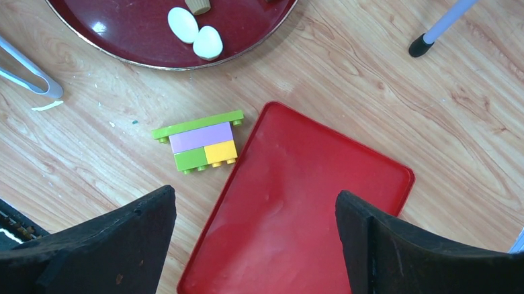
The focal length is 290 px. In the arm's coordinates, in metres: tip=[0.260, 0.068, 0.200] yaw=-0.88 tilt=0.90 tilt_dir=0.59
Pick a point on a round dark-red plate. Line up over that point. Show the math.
Round dark-red plate: at (121, 25)
Going straight down, the gripper lands at: (243, 178)
Gap right in the image ≈ -0.134 m
Gap up in the image ≈ 0.172 m
Image right, in the arm's axes = (cos(yaw), sin(yaw)) = (cos(-0.88), sin(-0.88)) = (0.637, -0.771)
Image up, in the arm's axes = (-sin(yaw), cos(yaw)) = (0.771, 0.637)
Move = gap right · image right + gap up · image up = -0.134 · (0.637, -0.771) + 0.172 · (0.771, 0.637) = (0.047, 0.213) m
New position = tip + move = (0.260, 0.068) + (0.047, 0.213) = (0.307, 0.281) m
Length of the move = √(0.047² + 0.213²) = 0.218 m
Lined up before moving (within 0.02 m)? 0.218 ≥ 0.02, so no
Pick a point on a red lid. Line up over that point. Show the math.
Red lid: at (264, 274)
Going straight down, the gripper lands at: (243, 178)
Gap right in the image ≈ 0.023 m
Gap up in the image ≈ -0.114 m
Image right, in the arm's axes = (cos(yaw), sin(yaw)) = (cos(-0.88), sin(-0.88)) = (0.637, -0.771)
Image up, in the arm's axes = (-sin(yaw), cos(yaw)) = (0.771, 0.637)
Move = gap right · image right + gap up · image up = 0.023 · (0.637, -0.771) + (-0.114) · (0.771, 0.637) = (-0.073, -0.090) m
New position = tip + move = (0.260, 0.068) + (-0.073, -0.090) = (0.187, -0.022) m
Length of the move = √((-0.073)² + (-0.090)²) = 0.116 m
Lined up before moving (within 0.02 m)? 0.116 ≥ 0.02, so no
